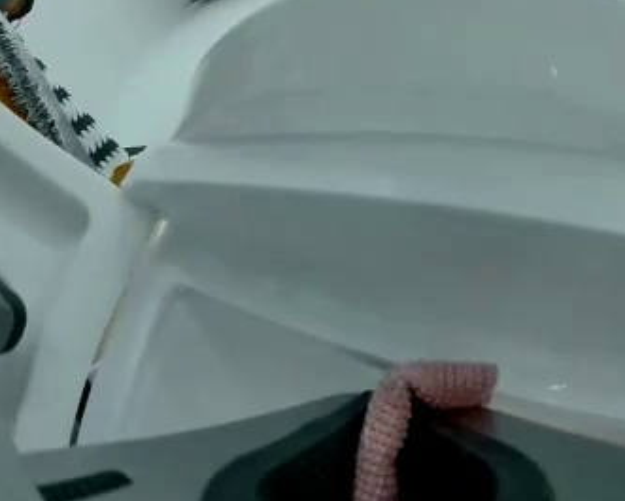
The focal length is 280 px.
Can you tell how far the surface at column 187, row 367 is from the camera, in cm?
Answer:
16.5
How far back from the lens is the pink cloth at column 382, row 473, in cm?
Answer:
7.5
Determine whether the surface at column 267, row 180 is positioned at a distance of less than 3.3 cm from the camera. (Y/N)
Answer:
N
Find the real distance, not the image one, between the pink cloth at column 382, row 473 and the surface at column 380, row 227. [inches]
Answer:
3.0
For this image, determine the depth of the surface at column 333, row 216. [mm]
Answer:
78
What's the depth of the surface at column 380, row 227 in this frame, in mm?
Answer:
71
